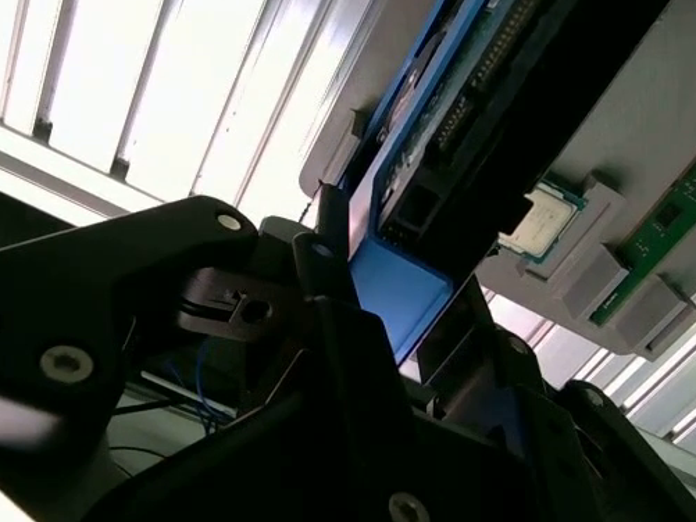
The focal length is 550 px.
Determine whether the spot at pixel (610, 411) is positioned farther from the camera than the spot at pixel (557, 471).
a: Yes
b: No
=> a
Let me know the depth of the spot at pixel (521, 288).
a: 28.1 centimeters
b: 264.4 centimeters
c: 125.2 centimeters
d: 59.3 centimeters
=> a
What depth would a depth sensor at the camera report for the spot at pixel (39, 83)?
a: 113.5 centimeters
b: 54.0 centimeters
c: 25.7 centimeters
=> c
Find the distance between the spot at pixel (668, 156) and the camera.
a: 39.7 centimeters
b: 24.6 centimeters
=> b
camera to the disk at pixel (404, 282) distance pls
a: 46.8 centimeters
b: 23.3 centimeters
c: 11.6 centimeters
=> c
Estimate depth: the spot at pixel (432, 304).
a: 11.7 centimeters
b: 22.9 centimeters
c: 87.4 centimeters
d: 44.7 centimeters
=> a
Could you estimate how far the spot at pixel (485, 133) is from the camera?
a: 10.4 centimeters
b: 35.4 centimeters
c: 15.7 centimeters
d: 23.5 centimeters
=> a
